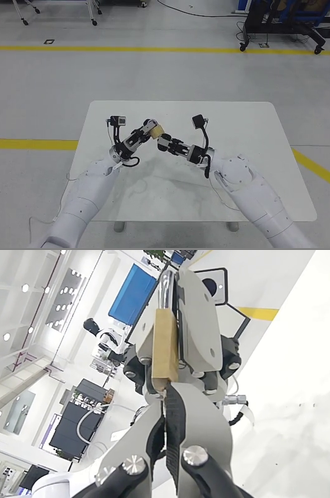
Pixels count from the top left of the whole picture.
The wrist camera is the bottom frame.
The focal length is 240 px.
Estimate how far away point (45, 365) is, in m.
7.317
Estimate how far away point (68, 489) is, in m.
0.436
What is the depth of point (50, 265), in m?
6.682
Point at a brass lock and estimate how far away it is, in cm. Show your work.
Pixel: (163, 345)
Edge pixels: (151, 349), (178, 349)
Span in pixels = 178 − 151 = 27 px
Physical span ≈ 1.8 cm
Distance from the camera = focal length × physical span / span in pixels = 240 × 1.8 / 27 = 16.0 cm
